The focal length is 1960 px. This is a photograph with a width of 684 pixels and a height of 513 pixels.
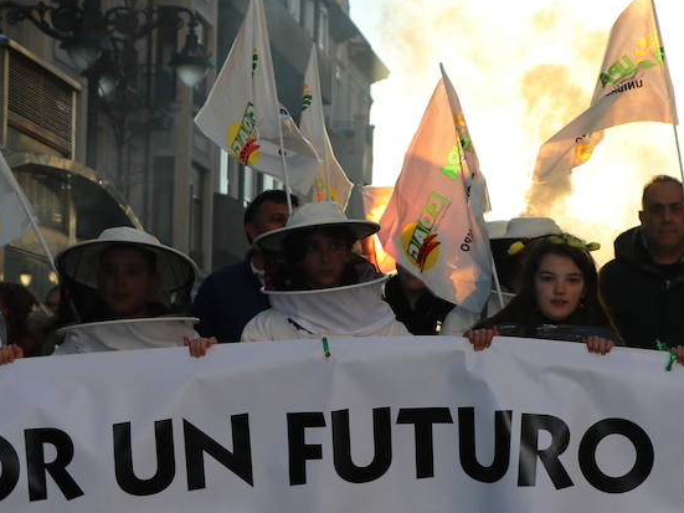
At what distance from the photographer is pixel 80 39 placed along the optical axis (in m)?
20.8

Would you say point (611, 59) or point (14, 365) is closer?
point (14, 365)

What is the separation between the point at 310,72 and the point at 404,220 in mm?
1999

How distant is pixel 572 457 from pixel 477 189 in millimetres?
2710

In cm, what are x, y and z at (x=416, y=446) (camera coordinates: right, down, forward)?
(24, 62, 634)

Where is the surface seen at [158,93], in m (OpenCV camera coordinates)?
(-3.40, -3.02, 37.05)

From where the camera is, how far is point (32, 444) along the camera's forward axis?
6.41m

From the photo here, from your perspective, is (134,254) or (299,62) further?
(299,62)

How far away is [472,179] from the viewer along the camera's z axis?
8597mm

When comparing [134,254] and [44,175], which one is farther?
[44,175]

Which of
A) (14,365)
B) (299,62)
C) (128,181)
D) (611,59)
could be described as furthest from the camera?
(299,62)

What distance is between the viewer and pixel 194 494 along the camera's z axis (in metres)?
6.32

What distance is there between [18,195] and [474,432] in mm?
3625

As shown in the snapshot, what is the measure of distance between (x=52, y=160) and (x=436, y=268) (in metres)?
9.31

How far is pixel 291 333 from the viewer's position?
702cm

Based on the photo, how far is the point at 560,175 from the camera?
9.48 m

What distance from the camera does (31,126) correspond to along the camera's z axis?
683 inches

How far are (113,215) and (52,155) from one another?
1.88 metres

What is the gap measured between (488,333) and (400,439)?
45 cm

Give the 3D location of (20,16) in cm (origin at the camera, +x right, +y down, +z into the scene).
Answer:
(-380, -284, 2377)

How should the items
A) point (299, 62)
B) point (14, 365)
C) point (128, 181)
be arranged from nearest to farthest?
1. point (14, 365)
2. point (128, 181)
3. point (299, 62)

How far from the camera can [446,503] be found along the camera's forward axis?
6272 millimetres

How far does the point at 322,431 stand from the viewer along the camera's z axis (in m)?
6.36
